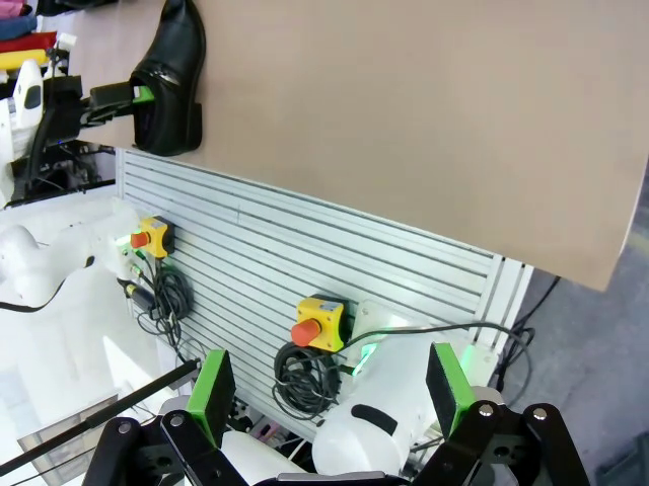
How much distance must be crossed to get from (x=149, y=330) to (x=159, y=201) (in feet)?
1.397

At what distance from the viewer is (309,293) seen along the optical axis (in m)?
0.675

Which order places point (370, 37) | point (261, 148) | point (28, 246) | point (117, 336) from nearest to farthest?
point (370, 37)
point (261, 148)
point (28, 246)
point (117, 336)

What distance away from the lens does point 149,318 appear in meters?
1.016

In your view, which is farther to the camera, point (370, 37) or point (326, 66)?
point (326, 66)

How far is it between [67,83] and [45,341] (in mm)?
1885

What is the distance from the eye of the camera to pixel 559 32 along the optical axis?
0.823 ft

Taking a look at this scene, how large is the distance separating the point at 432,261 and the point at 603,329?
952 millimetres

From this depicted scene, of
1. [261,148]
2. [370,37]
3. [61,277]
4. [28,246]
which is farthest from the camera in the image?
[61,277]

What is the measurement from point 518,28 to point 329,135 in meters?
0.242

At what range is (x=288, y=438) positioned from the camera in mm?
862

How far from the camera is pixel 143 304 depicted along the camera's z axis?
966 millimetres

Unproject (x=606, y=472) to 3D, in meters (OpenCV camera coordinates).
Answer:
(1.253, 0.982, 1.054)

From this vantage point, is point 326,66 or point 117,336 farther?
point 117,336

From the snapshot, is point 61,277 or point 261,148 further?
point 61,277

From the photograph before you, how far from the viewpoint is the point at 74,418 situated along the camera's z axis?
1.951m

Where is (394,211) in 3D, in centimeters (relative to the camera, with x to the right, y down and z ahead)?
(7.8, -4.3, 39.8)

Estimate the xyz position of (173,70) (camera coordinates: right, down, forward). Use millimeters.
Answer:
(-209, -252, 446)

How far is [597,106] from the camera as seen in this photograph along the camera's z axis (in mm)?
254

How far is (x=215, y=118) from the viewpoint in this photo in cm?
50.4

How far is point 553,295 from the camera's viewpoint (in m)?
1.068

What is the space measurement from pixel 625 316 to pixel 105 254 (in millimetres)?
1586

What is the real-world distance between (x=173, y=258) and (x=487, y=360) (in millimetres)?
753
